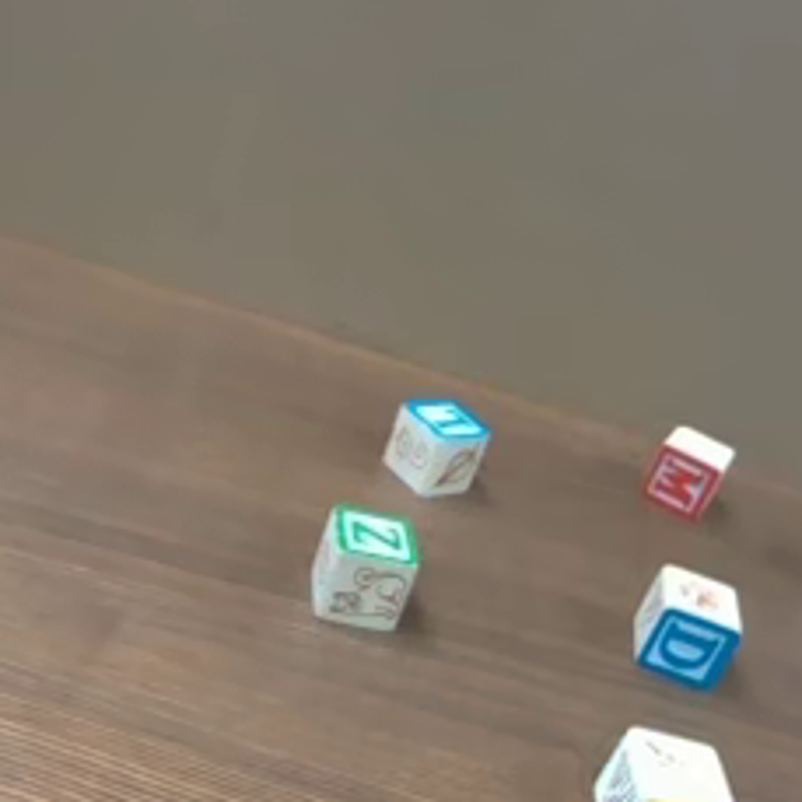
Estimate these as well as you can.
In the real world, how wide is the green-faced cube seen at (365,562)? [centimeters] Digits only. 3.5
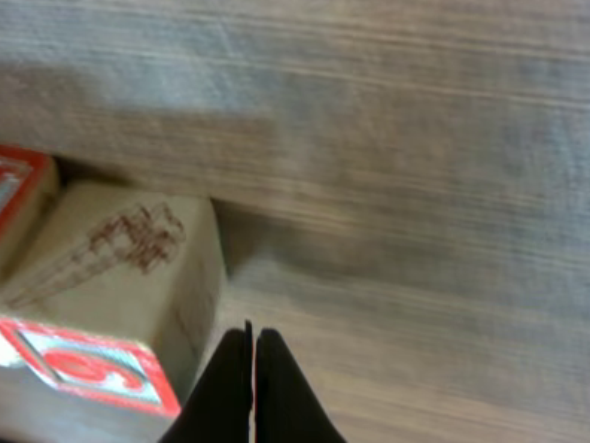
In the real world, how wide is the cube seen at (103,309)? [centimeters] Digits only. 3.7
